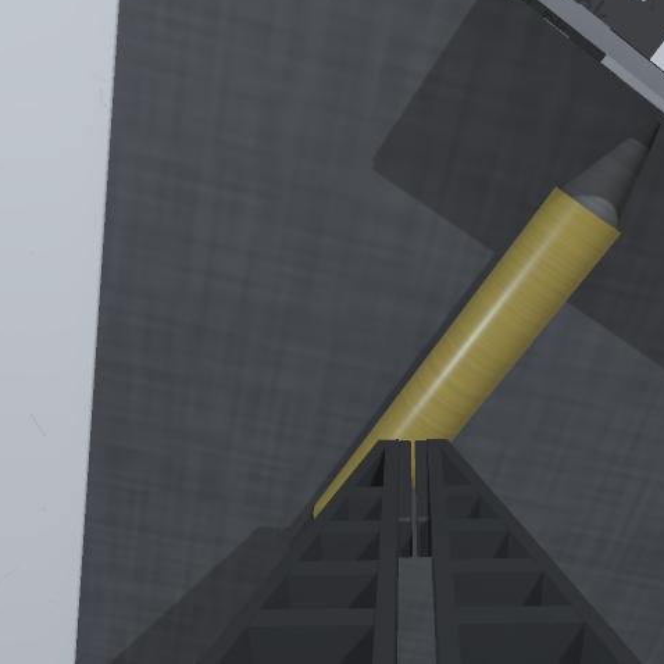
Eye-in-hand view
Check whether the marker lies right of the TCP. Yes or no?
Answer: Yes
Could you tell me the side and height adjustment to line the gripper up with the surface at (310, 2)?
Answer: 0.9 inches left, 3.5 inches up
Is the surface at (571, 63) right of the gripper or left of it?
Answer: Right
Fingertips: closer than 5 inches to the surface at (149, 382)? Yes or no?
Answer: Yes
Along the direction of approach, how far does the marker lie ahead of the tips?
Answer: Approx. 0.9 inches
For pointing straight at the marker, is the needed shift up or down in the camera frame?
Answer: Up
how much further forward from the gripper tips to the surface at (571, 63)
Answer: Approx. 1.7 inches
